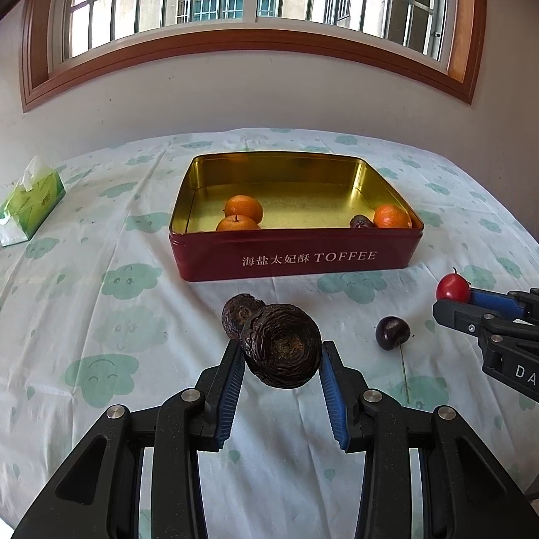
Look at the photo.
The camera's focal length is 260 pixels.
To reach the small red tomato at (452,287) starting at the dark wrinkled round fruit at (280,337), which would be the wrong way to move in the image, left or right? -> left
If things can only be pushed leftward in the camera's view, which of the dark wrinkled round fruit at (280,337) or the dark wrinkly fruit at (393,332) should be pushed to widen the gap between them? -> the dark wrinkled round fruit
